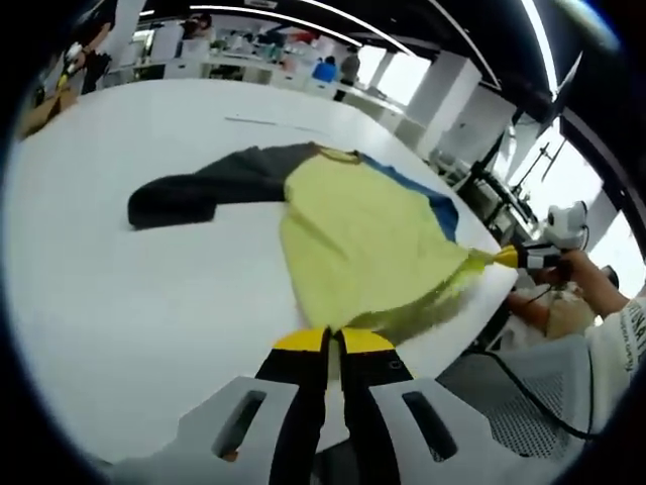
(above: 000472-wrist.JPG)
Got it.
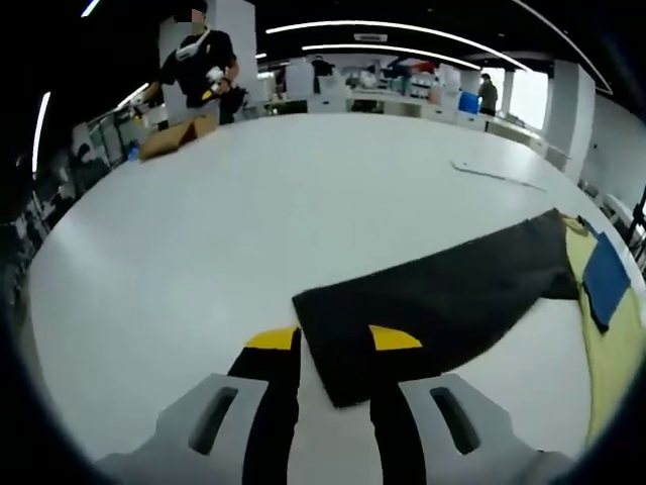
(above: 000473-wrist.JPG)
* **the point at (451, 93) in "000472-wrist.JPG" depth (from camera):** 3.0 metres
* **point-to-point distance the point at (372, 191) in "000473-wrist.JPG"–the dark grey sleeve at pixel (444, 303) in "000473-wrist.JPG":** 0.2 metres
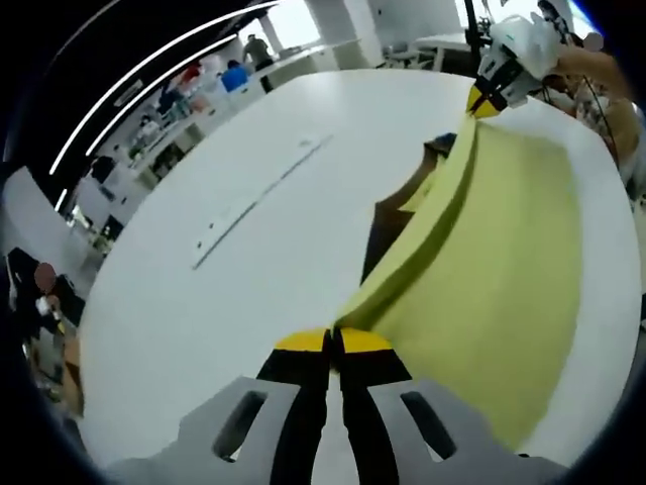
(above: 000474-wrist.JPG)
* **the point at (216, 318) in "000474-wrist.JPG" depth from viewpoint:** 0.2 metres
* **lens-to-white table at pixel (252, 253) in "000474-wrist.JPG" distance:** 0.2 metres
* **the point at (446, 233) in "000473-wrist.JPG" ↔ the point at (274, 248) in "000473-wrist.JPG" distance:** 0.2 metres
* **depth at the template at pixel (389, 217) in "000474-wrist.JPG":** 0.2 metres
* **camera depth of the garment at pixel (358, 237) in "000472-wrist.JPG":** 0.3 metres
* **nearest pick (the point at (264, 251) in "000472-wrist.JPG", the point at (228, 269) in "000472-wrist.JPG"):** The point at (228, 269) in "000472-wrist.JPG"
